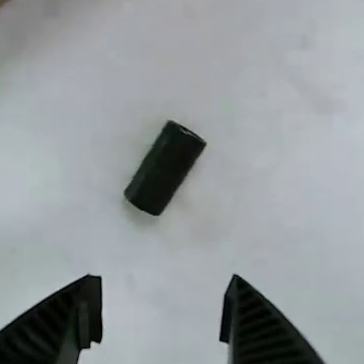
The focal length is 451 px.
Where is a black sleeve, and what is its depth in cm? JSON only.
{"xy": [165, 170], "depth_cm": 17.7}
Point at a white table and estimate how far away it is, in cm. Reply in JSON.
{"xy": [323, 137], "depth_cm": 18.0}
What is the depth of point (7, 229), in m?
0.205
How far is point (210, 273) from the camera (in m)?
0.201
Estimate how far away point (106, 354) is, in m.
0.218
